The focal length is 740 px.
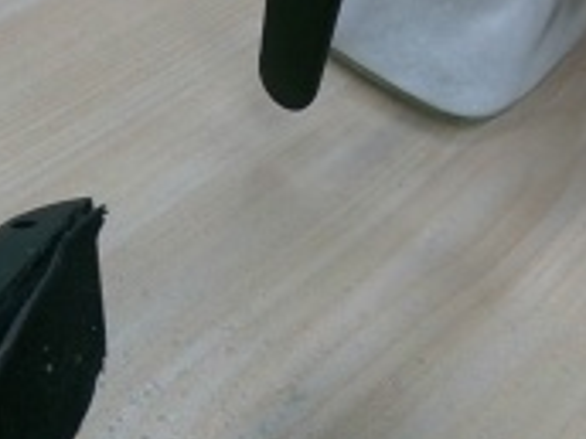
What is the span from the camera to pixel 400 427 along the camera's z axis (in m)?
0.144

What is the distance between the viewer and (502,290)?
16.3cm

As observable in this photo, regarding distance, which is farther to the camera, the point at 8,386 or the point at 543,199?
the point at 543,199

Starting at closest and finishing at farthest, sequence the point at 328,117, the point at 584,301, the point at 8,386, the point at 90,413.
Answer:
the point at 8,386 < the point at 90,413 < the point at 584,301 < the point at 328,117

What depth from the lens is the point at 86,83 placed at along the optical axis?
0.626ft

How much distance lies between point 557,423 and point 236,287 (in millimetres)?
70

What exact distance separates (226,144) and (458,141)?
0.059 meters

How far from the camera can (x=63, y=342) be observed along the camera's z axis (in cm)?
8.5

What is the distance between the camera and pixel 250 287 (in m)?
0.159

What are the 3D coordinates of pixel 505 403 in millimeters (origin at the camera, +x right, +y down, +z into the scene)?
(42, 37, 148)

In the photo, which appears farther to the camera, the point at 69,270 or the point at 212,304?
the point at 212,304

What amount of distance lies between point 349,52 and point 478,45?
3.4cm

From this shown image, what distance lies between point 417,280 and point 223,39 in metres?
0.089

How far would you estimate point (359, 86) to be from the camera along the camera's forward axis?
0.197m

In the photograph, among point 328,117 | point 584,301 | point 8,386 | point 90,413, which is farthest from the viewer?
point 328,117

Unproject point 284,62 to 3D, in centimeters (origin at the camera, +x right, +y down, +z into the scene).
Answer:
(-0.2, -3.3, 15.5)

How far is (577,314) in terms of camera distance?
0.527 ft

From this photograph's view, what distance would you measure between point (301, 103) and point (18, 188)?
6.8 cm

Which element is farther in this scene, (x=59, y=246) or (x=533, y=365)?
(x=533, y=365)

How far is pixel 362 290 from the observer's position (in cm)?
16.1

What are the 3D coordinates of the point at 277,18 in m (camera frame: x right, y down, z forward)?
(-0.003, -0.041, 0.149)

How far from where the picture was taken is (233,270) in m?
0.161
